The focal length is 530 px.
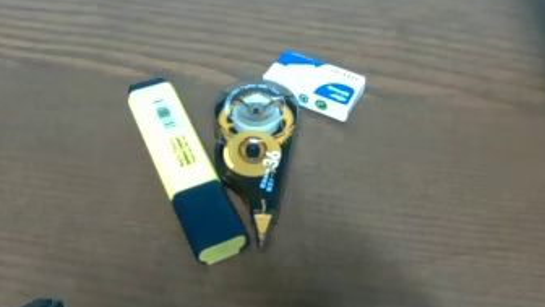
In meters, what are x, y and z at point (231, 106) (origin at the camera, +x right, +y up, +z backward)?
(-0.022, 0.025, -0.287)

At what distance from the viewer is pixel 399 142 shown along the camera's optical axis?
291 mm

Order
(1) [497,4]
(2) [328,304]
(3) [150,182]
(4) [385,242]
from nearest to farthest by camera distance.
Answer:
1. (2) [328,304]
2. (4) [385,242]
3. (3) [150,182]
4. (1) [497,4]

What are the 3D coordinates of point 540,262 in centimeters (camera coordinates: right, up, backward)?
(12.9, -5.2, -24.4)

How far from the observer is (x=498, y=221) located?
0.259m

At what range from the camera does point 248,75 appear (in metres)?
0.324

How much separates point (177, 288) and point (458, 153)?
0.165 meters

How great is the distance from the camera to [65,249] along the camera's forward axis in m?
0.245

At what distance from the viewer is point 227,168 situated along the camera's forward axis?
264mm

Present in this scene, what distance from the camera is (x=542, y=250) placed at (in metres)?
0.248

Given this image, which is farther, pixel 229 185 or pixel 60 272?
pixel 229 185

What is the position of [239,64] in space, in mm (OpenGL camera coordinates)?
(-20, 56, -331)

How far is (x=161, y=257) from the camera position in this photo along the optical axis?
0.244 meters

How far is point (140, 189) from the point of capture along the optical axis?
0.267 metres

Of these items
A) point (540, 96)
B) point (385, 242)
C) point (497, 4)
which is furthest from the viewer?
point (497, 4)

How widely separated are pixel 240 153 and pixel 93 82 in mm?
110

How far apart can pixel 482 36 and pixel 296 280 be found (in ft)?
0.748

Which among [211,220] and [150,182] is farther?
[150,182]

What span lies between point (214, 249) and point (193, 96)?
0.109m

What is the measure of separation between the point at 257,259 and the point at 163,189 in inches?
2.41

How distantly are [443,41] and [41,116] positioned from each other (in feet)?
0.839

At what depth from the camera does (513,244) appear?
25.1 centimetres

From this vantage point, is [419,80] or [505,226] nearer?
[505,226]
